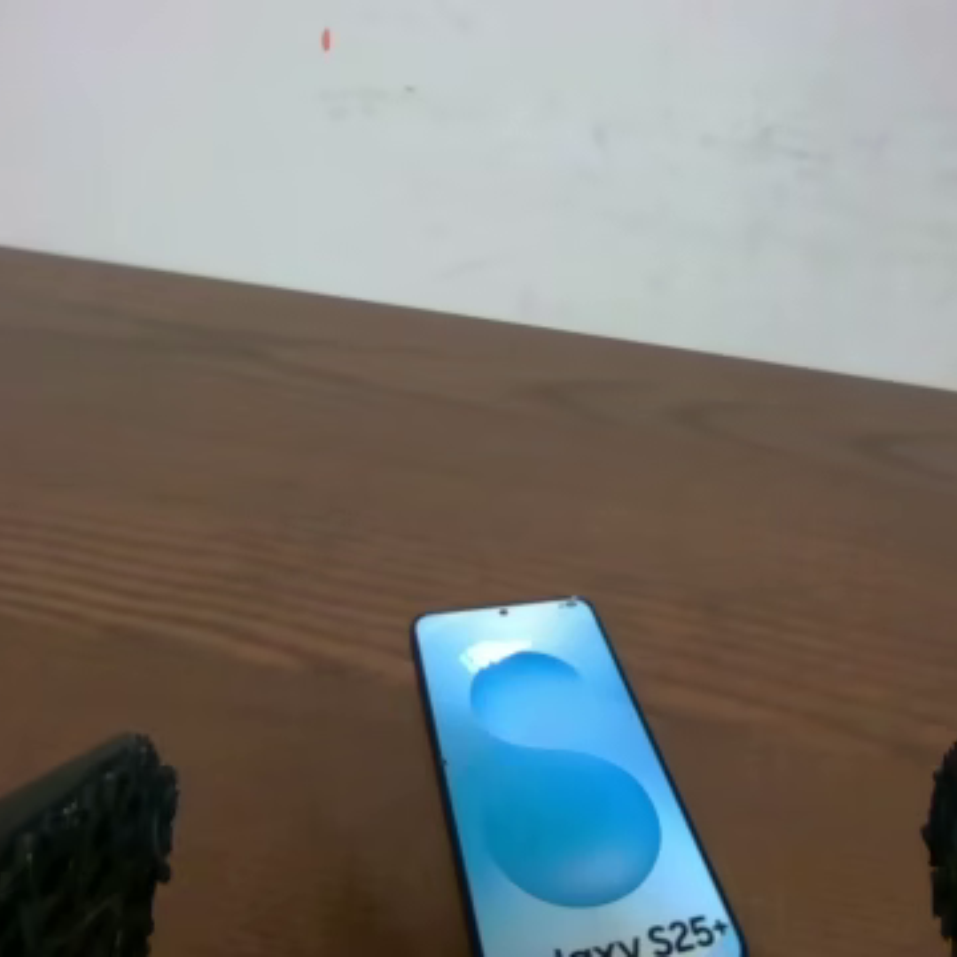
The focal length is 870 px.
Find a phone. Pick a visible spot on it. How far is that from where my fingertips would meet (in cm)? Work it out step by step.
Where the fingertips would meet: pixel (550, 785), depth ~ 9.5 cm
Phone: pixel (586, 873), depth ~ 25.4 cm
Forward = object depth - fingertip depth = 25.4 - 9.5 = 15.9 cm
Right of the fingertips ~ 0.9 cm
Down from the fingertips ~ 8.2 cm
Total distance = sqrt(forward**2 + right**2 + down**2) = sqrt(15.9**2 + 0.9**2 + 8.2**2) = 17.9 cm
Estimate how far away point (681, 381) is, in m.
0.57
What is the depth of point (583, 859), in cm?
25.8
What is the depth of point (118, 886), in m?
0.09
